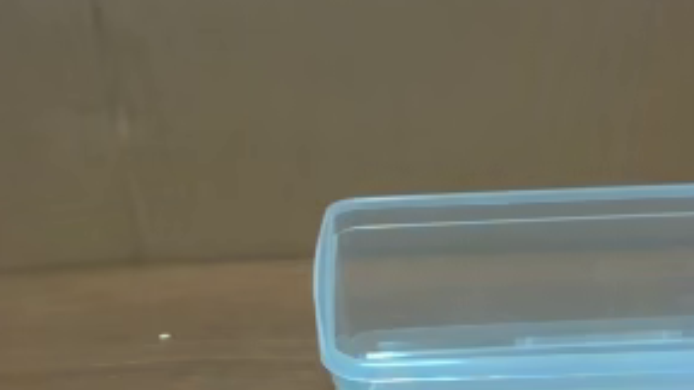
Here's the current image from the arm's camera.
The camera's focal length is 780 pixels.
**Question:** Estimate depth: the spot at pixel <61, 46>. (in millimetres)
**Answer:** Approx. 577 millimetres

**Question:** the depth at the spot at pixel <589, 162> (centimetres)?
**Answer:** Approx. 61.5 centimetres

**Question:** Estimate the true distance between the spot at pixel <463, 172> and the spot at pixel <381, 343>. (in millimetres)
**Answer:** Approx. 198 millimetres

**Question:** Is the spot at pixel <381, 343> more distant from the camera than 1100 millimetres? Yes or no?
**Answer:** No

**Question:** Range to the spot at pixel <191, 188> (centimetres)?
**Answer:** Approx. 61.9 centimetres

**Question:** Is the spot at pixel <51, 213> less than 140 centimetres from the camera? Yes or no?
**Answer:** Yes

